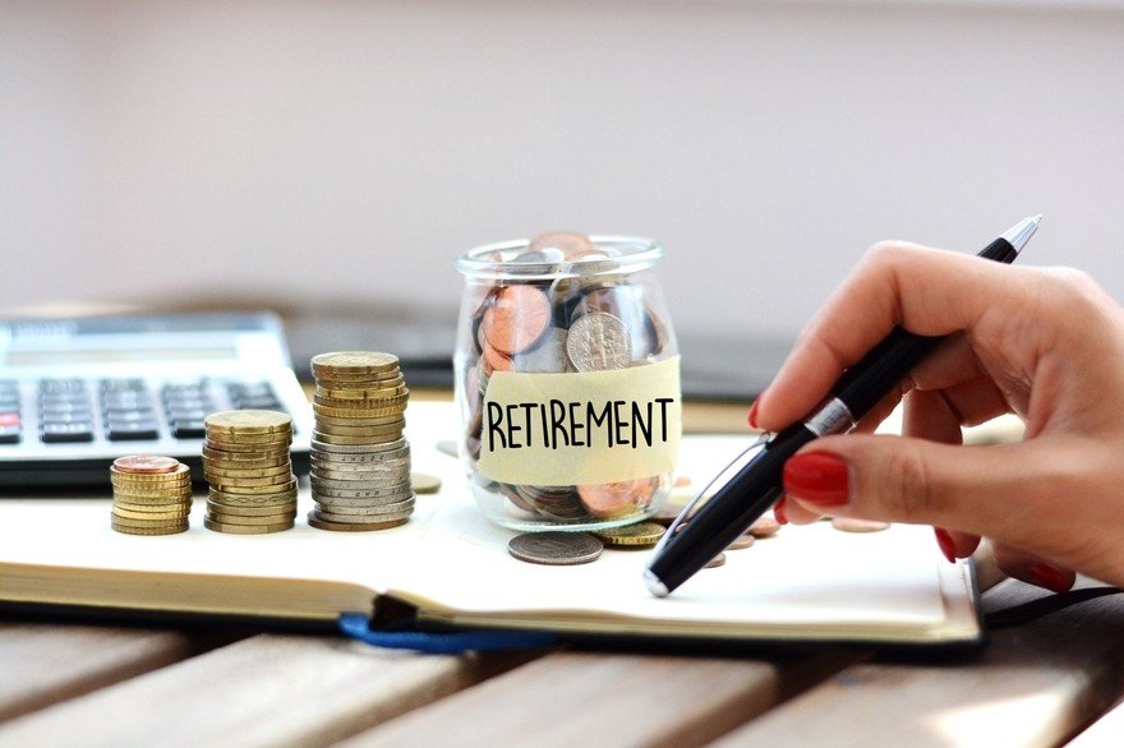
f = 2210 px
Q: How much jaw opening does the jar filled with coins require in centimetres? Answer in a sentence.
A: The estimated width of the jar filled with coins is 5.5 cm.
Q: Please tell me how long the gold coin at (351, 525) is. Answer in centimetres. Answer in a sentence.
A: End to end, the gold coin at (351, 525) spans about 2.6 cm.
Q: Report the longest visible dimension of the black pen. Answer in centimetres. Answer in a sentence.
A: Judging from the image, the black pen is about 12.6 cm long.
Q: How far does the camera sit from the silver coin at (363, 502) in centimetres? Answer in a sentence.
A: From the lens, the silver coin at (363, 502) is about 56.3 cm away.
